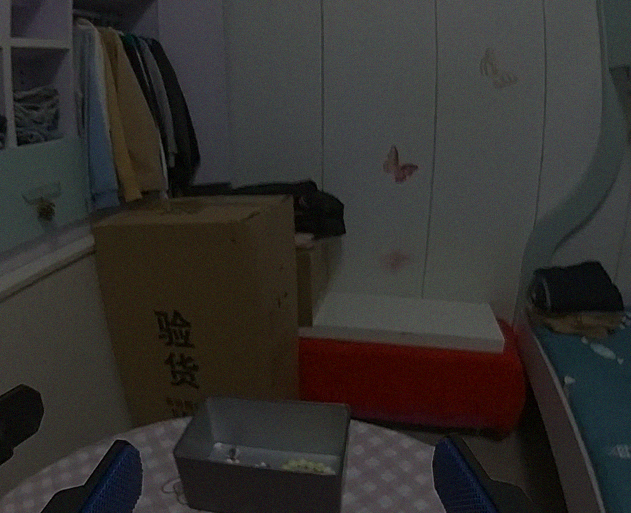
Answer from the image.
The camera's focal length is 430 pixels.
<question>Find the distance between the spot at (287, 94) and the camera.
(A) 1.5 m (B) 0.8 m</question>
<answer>A</answer>
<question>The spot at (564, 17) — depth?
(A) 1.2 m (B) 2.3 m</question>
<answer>A</answer>
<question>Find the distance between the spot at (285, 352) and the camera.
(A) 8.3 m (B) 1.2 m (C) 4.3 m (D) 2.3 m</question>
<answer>B</answer>
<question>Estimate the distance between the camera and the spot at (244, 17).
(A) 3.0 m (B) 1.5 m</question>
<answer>B</answer>
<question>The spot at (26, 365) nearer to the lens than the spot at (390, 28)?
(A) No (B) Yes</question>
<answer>B</answer>
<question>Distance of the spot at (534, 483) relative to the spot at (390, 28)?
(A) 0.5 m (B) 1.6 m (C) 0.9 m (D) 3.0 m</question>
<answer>B</answer>
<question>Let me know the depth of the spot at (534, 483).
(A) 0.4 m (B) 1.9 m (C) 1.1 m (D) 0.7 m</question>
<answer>C</answer>
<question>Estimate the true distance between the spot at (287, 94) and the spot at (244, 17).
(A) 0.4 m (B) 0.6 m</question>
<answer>A</answer>
